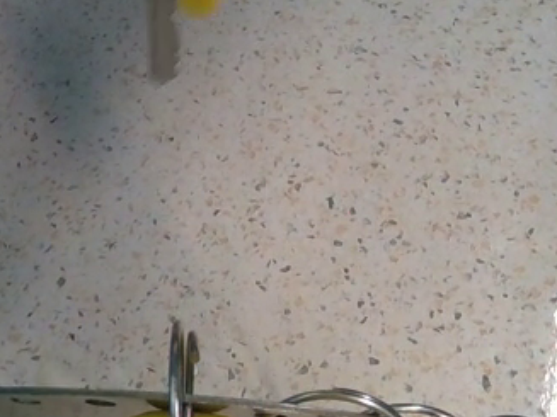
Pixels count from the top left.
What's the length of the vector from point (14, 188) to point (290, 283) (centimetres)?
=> Approximately 12.2 centimetres.
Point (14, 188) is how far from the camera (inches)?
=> Approximately 10.6 inches.
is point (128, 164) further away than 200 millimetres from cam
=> Yes.
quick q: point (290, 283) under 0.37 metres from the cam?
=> Yes.
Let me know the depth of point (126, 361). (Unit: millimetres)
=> Approximately 236 millimetres.
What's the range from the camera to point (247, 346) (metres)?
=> Approximately 0.241 metres.
